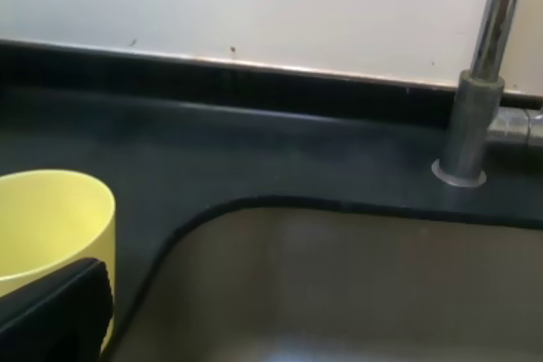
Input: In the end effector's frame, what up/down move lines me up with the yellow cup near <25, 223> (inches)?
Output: The gripper's vertical error to the yellow cup near <25, 223>, expressed in its own frame, is 3.5 inches down.
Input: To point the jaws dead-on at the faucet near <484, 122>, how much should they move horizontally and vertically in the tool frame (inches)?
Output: To center the faucet near <484, 122> on the tool axis, the gripper moves 4.3 inches to the right and 4.5 inches down.
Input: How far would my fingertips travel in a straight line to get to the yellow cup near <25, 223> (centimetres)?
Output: Right now, the yellow cup near <25, 223> is 22.4 centimetres from the gripper tips.
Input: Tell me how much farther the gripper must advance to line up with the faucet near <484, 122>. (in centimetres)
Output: The forward distance from the fingertips along the gripper's axis to the faucet near <484, 122> is 28.6 centimetres.
